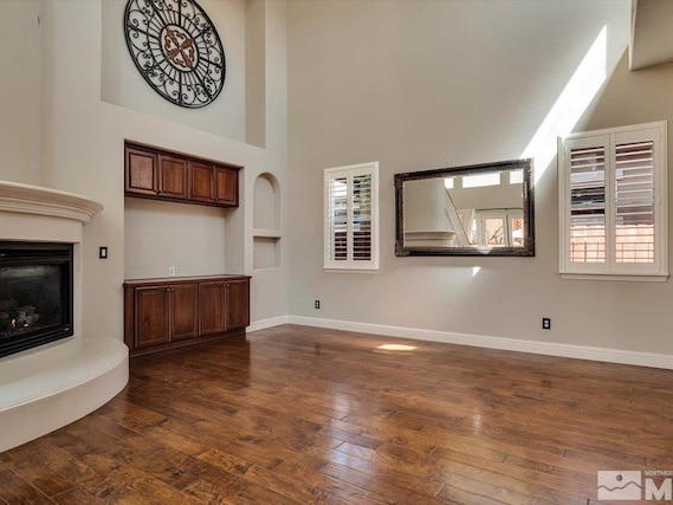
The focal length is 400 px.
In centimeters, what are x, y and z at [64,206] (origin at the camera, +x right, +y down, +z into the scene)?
(-212, -36, 311)

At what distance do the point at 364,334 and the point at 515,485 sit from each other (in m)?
3.53

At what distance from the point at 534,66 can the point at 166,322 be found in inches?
193

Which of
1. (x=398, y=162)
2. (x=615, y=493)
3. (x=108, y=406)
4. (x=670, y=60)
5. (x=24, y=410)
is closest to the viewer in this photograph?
(x=615, y=493)

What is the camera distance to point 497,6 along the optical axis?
176 inches

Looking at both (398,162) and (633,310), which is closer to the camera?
(633,310)

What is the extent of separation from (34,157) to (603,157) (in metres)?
5.44

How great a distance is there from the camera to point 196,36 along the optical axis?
5.41 m

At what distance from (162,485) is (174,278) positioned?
10.3 feet

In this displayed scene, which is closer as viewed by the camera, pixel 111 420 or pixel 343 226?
pixel 111 420

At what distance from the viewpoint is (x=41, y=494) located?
1.80 metres

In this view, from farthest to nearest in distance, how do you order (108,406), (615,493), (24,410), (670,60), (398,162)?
(398,162) > (670,60) > (108,406) > (24,410) > (615,493)

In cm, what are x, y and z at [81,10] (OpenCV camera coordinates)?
(-243, -230, 379)

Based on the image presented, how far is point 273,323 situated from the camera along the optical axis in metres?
5.91

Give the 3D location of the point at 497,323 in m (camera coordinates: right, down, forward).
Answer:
(1.83, 0.81, 4.47)

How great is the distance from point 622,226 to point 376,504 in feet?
11.7

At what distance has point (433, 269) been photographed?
4.88 metres

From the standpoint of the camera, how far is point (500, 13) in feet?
14.6

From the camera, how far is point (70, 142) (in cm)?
371

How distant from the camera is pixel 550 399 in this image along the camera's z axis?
292 cm

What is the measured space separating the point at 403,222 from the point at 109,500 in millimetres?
4096

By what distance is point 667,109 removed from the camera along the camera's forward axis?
3.62 m

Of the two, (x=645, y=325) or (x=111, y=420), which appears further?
(x=645, y=325)
